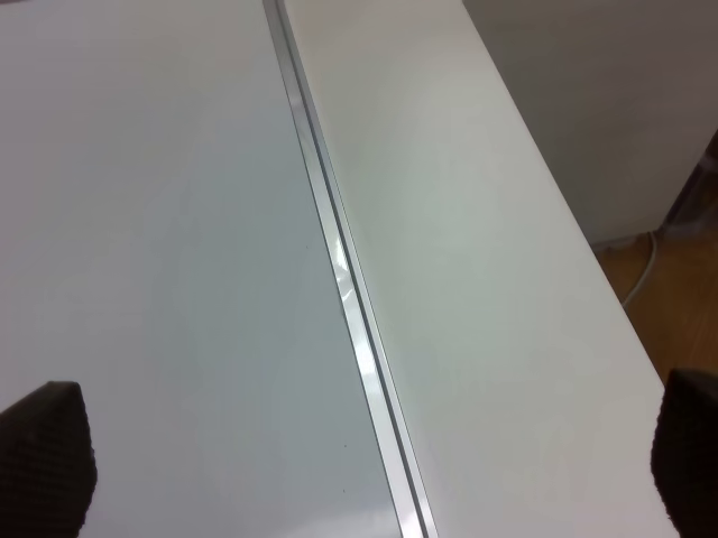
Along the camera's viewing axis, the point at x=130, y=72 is 534 mm out.
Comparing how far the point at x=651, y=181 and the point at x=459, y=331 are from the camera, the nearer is the point at x=459, y=331.
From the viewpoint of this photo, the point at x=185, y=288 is 417 mm away.
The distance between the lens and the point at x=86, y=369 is 382 mm.
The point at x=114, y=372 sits 381 mm from the camera.
